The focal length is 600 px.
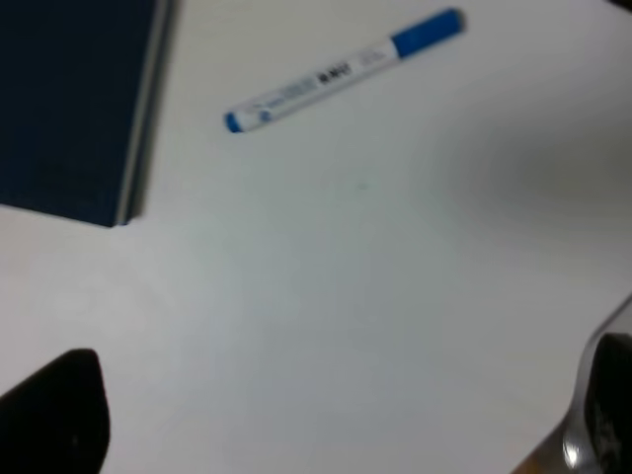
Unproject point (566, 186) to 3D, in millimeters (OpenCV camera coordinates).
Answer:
(145, -32, 357)

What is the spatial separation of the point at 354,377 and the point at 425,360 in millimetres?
45

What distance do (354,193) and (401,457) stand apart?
16.8cm

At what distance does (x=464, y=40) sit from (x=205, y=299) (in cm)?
22.2

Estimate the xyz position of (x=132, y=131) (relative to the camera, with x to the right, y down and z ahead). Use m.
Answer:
(-0.112, -0.065, 0.357)

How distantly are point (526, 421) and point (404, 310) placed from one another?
0.329 ft

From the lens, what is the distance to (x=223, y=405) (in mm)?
383

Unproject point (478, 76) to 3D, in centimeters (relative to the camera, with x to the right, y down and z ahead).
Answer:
(9.3, -9.7, 35.6)

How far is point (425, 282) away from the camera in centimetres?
36.7

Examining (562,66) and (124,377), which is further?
(124,377)

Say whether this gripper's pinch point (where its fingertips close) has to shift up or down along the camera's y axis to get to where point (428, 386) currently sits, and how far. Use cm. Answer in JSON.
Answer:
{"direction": "down", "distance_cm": 6.0}

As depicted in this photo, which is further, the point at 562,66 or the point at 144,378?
the point at 144,378

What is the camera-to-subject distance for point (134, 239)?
1.246 ft

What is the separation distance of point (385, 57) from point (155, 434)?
276 millimetres

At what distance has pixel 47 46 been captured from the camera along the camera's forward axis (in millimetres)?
357

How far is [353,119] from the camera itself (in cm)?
36.3

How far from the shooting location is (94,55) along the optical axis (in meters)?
0.35

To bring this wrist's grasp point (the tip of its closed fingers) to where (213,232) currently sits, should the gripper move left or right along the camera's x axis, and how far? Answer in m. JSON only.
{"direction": "left", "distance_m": 0.071}

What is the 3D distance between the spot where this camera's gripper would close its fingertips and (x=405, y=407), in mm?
265

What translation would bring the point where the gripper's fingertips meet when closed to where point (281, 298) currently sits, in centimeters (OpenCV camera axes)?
(-2.8, 0.6, 25.1)

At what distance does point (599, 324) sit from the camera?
36.1cm

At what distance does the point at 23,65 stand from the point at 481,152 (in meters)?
0.28

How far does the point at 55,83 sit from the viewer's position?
1.173 feet

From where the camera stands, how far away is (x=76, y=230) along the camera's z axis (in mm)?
382
